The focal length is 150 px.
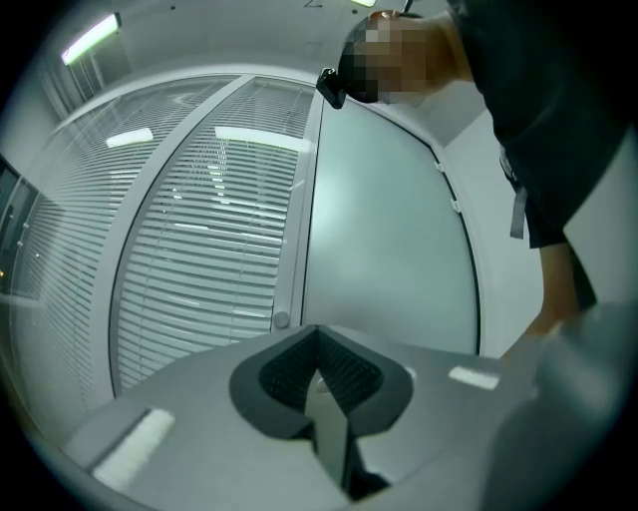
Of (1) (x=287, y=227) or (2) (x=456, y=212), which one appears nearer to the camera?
(1) (x=287, y=227)

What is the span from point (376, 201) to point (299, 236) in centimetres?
27.6

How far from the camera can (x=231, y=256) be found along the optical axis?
27.5 centimetres

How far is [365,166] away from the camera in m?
0.471

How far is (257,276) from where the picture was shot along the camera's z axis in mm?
280

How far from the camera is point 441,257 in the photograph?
18.55 inches

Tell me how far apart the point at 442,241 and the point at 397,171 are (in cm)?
33.5

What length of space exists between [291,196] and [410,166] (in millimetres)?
609

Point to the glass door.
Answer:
[389,231]

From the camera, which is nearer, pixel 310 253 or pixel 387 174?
pixel 310 253

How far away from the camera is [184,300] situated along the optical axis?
0.736 feet

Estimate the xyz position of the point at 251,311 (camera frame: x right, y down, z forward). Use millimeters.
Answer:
(-125, 109, 259)

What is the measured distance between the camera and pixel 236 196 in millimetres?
310

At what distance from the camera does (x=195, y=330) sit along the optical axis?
21.7 cm

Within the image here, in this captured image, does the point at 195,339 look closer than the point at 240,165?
Yes

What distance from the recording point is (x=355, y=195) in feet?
1.368

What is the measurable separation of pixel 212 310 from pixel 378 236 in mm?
428

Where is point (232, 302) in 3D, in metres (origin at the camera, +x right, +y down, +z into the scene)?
(-0.160, 0.092, 0.254)
